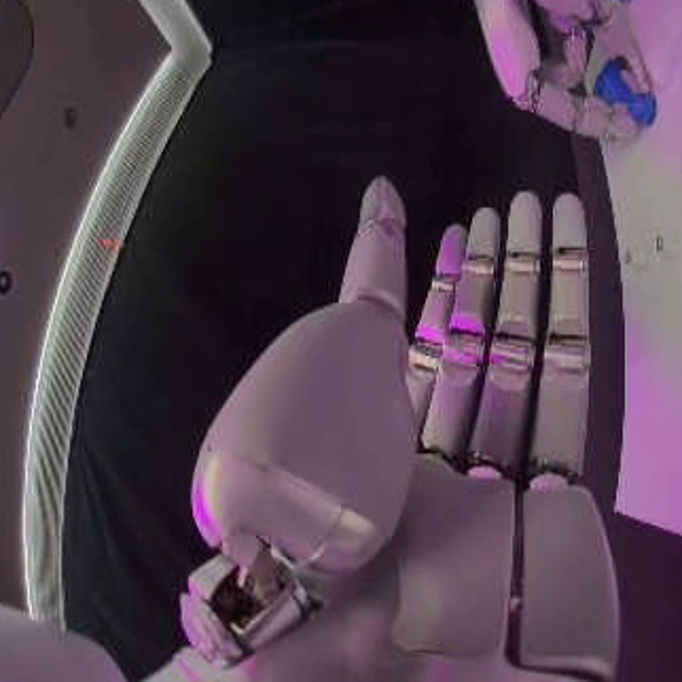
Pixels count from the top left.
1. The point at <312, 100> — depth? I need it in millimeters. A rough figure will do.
~894 millimeters
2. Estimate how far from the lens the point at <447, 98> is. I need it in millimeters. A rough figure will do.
~717 millimeters
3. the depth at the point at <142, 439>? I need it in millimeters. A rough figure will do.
~888 millimeters
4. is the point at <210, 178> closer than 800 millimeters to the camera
no
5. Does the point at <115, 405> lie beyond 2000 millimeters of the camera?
no
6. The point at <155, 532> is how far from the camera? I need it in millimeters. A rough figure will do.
~812 millimeters
